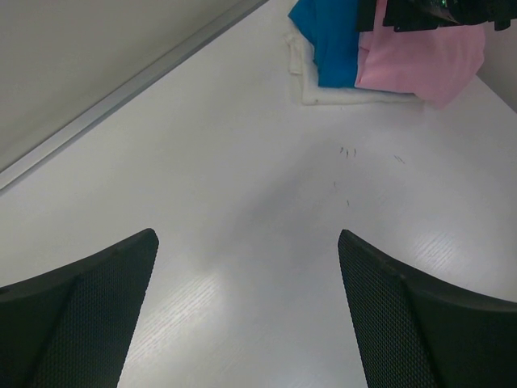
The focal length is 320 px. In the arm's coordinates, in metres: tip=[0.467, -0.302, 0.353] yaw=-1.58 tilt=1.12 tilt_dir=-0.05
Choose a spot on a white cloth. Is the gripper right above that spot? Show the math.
White cloth: pixel (302, 66)
Where the gripper would land: (236, 260)
Error right in the picture ≈ 0.100 m
Error up in the picture ≈ 0.314 m
Picture right, in the arm's axes = (cos(yaw), sin(yaw)) = (cos(-1.58), sin(-1.58)) = (-0.009, -1.000)
Picture up, in the arm's axes = (-sin(yaw), cos(yaw)) = (1.000, -0.009)
Move = error right × picture right + error up × picture up = 0.100 × (-0.009, -1.000) + 0.314 × (1.000, -0.009) = (0.313, -0.103) m
New position = tip + move = (0.467, -0.302) + (0.313, -0.103) = (0.780, -0.405) m
Distance to move = √(0.313² + (-0.103)²) = 0.330 m
Lined up (within 0.02 m)? 0.330 ≥ 0.02, so no
